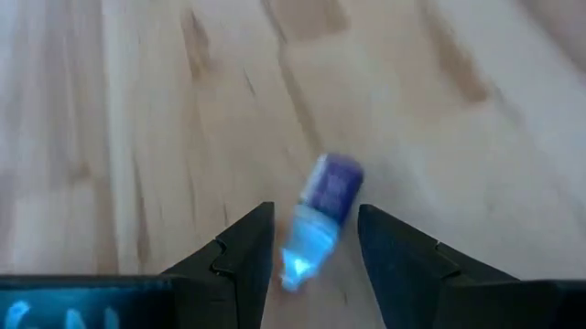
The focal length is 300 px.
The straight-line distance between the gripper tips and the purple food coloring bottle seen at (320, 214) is 0.4 centimeters.
